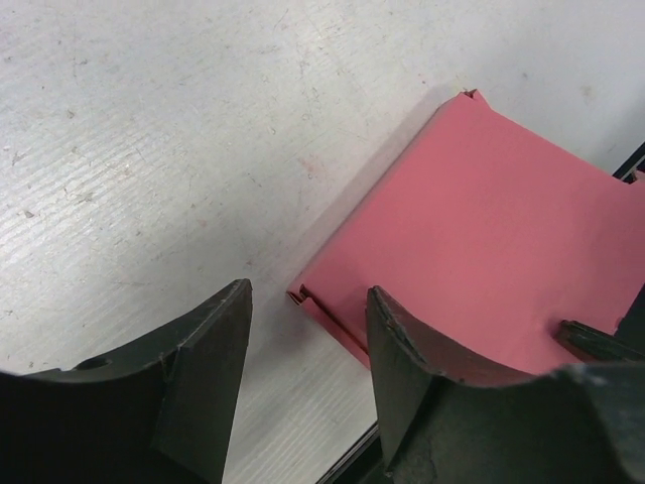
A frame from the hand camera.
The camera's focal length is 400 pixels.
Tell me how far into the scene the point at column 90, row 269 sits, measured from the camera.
about 15.1 cm
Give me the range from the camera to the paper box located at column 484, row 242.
about 17.6 cm
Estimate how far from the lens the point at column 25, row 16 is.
about 13.9 cm
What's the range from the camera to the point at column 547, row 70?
about 23.4 cm
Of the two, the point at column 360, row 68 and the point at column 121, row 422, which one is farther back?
the point at column 360, row 68
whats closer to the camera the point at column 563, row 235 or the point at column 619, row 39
the point at column 563, row 235
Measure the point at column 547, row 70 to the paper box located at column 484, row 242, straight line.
about 13.5 cm
